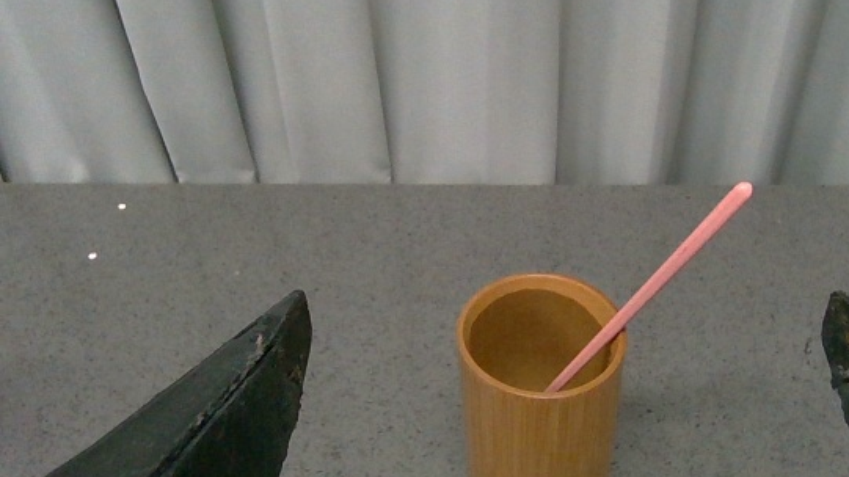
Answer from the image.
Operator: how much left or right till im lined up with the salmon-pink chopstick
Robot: Right 69 mm
